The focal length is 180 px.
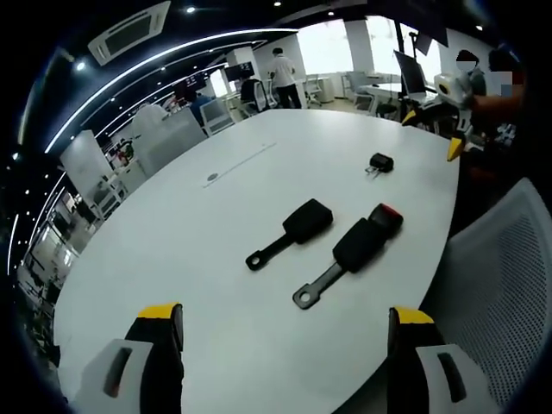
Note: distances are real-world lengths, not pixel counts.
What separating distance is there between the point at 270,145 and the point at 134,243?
0.529 meters

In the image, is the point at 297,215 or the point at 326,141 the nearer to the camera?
the point at 297,215

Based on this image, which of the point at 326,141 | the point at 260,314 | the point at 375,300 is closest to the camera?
the point at 375,300

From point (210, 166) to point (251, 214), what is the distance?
34.2 centimetres

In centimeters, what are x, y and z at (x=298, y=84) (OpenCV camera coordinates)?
(28.2, -247.3, 269.2)

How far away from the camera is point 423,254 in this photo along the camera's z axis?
0.710ft

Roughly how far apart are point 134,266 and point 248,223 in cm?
32.4

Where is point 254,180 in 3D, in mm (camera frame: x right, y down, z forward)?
(-73, -96, 441)

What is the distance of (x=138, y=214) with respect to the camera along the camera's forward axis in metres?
0.498

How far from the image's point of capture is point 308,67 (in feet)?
9.942

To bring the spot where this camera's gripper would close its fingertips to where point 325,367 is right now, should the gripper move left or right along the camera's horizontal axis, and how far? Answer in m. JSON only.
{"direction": "right", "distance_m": 0.045}

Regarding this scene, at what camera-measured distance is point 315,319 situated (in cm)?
20.1

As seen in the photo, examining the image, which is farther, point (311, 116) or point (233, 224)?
point (311, 116)

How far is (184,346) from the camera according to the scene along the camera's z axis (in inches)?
7.74

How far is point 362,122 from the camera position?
58.9 centimetres

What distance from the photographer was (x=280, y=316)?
213 millimetres

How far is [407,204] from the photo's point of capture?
285 mm

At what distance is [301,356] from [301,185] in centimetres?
31.9

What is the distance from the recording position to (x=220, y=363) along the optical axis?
0.580 feet

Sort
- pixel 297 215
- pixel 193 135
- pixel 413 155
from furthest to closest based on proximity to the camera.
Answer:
pixel 193 135 → pixel 413 155 → pixel 297 215

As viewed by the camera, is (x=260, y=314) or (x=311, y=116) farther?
(x=311, y=116)

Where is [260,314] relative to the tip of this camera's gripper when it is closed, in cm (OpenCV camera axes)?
(-3.4, 6.8, 10.5)

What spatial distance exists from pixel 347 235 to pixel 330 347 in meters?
0.150

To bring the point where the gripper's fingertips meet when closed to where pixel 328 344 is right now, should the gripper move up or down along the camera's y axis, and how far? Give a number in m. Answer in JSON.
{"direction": "down", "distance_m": 0.090}

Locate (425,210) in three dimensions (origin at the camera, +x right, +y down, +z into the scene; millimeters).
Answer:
(265, -18, 266)

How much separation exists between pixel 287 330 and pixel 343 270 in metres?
0.110

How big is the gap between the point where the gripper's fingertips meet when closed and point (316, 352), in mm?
118
